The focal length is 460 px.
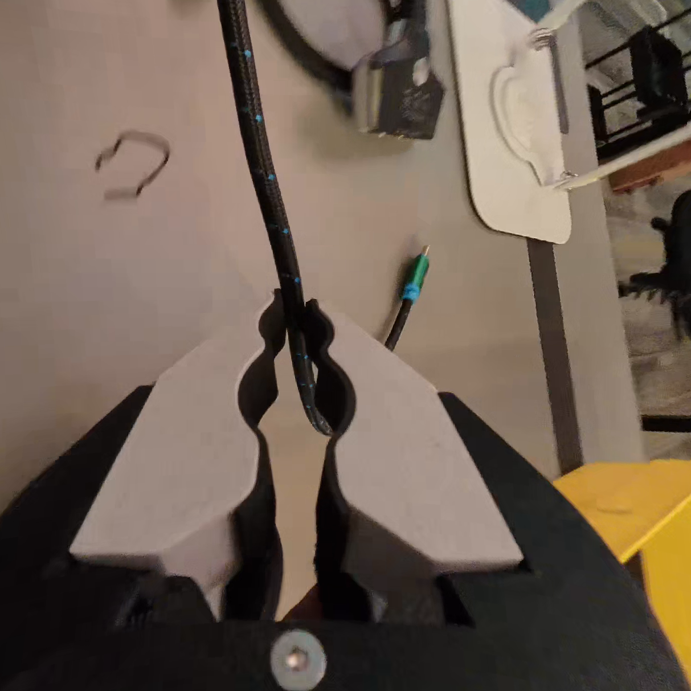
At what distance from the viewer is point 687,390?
117.18 inches

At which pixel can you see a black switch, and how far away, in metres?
[400,101], 0.284 metres

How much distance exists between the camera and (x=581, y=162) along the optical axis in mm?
536

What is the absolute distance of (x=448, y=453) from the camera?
0.272 feet

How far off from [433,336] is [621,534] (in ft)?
0.510

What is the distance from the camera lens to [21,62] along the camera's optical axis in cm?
17.8

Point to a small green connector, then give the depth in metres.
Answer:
(417, 272), 0.314 metres

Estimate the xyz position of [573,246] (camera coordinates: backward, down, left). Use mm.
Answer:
(-499, -101, -229)

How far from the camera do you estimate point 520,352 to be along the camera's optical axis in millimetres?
407

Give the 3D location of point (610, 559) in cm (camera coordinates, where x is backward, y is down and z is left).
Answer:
(-6.9, 3.0, -3.6)

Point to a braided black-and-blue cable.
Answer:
(240, 47)

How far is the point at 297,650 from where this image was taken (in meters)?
0.051

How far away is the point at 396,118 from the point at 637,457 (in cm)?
45.3

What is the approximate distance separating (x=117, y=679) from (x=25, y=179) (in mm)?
198

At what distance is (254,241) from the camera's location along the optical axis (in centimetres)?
24.6

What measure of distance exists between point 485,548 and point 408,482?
0.014m

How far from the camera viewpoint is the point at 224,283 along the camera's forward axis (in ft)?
0.757
